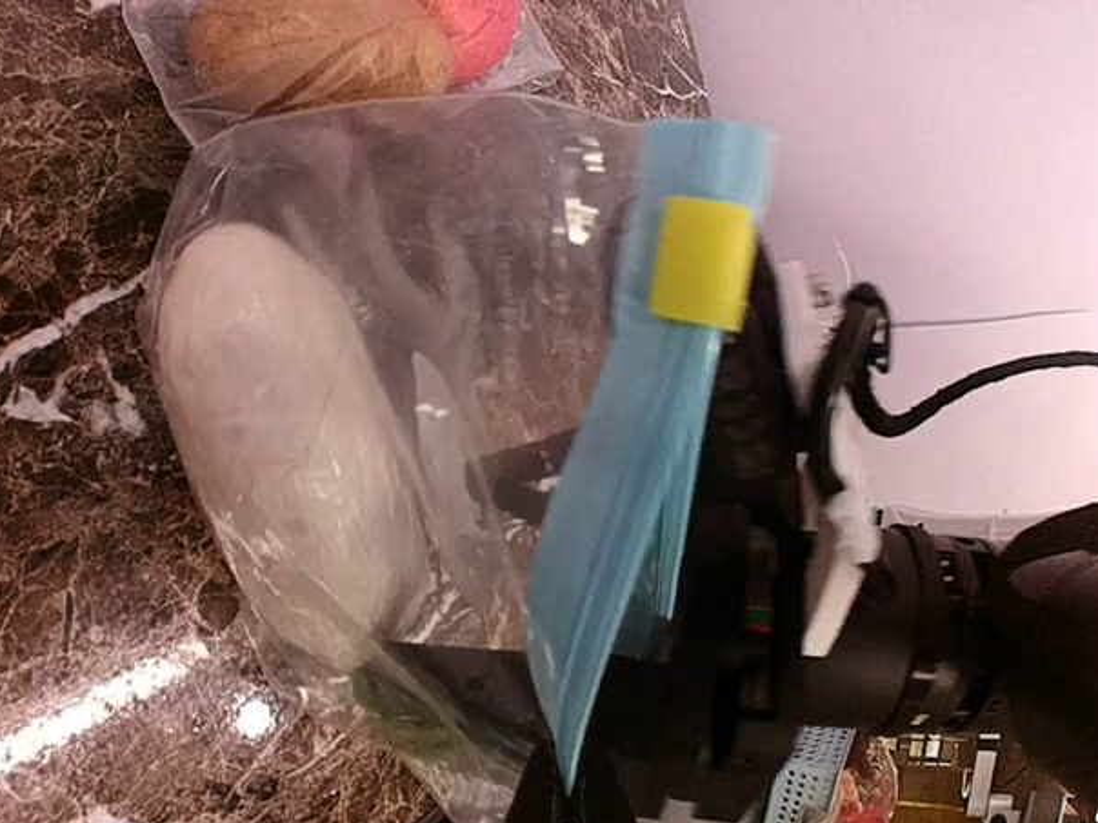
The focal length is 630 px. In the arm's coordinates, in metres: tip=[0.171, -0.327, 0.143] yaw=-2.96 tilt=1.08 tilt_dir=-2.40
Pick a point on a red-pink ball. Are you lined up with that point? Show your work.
Red-pink ball: at (480, 28)
Spot straight below the gripper: (203, 637)
Error right in the image ≈ 0.060 m
Error up in the image ≈ 0.214 m
Image right, in the arm's axes = (cos(yaw), sin(yaw)) = (cos(-2.96), sin(-2.96)) = (-0.984, -0.181)
Image up, in the arm's axes = (-sin(yaw), cos(yaw)) = (0.181, -0.984)
Move = error right × image right + error up × image up = 0.060 × (-0.984, -0.181) + 0.214 × (0.181, -0.984) = (-0.020, -0.221) m
Goal = tip + move = (0.171, -0.327) + (-0.020, -0.221) = (0.151, -0.548) m
Distance to move = √((-0.020)² + (-0.221)²) = 0.222 m
Lined up (within 0.02 m)? 0.222 ≥ 0.02, so no
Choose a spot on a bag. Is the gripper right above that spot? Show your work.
Bag: at (229, 62)
Spot straight below the gripper: (203, 637)
Error right in the image ≈ -0.023 m (as if seen from straight overhead; perspective puts the point's pixel right of the landing spot)
Error up in the image ≈ 0.163 m
Image right, in the arm's axes = (cos(yaw), sin(yaw)) = (cos(-2.96), sin(-2.96)) = (-0.984, -0.181)
Image up, in the arm's axes = (-sin(yaw), cos(yaw)) = (0.181, -0.984)
Move = error right × image right + error up × image up = -0.023 × (-0.984, -0.181) + 0.163 × (0.181, -0.984) = (0.052, -0.156) m
Goal = tip + move = (0.171, -0.327) + (0.052, -0.156) = (0.223, -0.483) m
Distance to move = √(0.052² + (-0.156)²) = 0.164 m
Lined up (within 0.02 m)? 0.164 ≥ 0.02, so no
